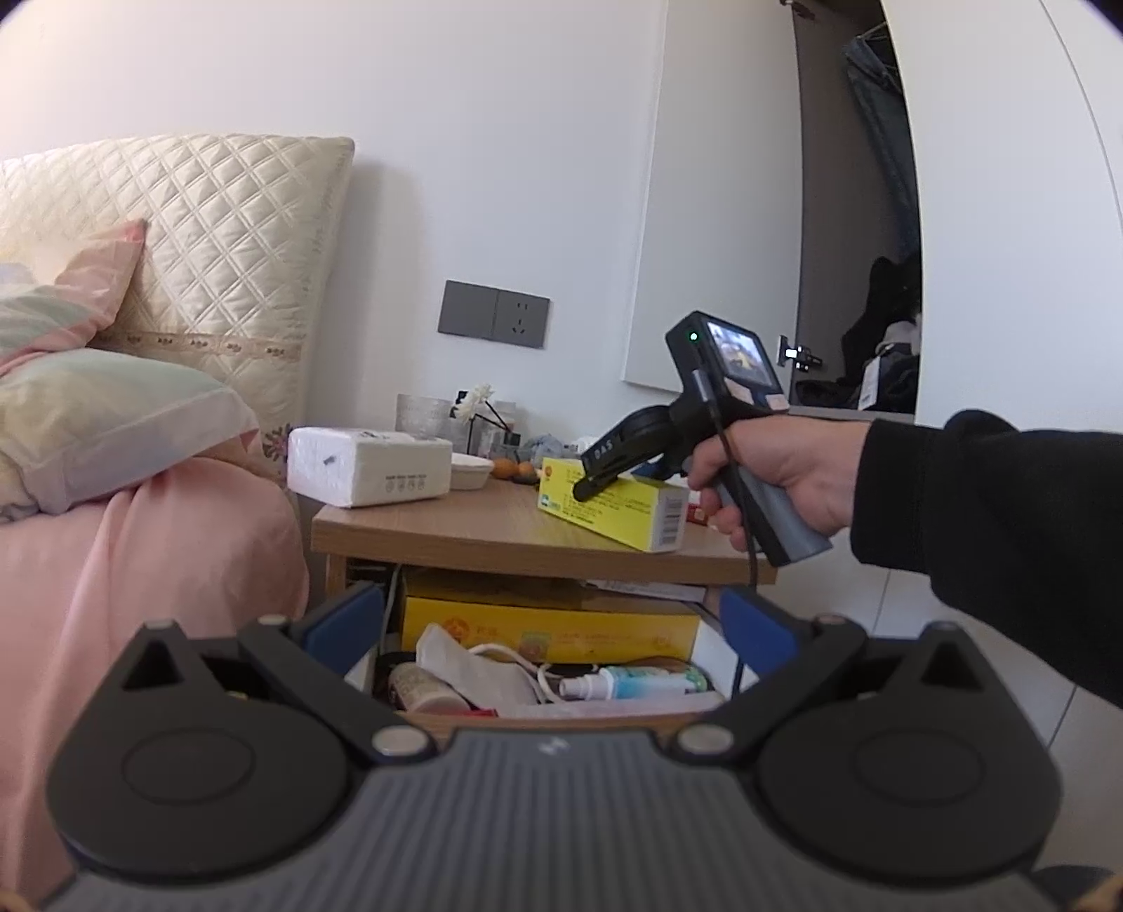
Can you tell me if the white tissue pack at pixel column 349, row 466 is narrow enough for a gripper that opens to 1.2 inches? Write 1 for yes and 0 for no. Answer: 0
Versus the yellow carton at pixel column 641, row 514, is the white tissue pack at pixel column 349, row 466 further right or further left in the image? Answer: Left.
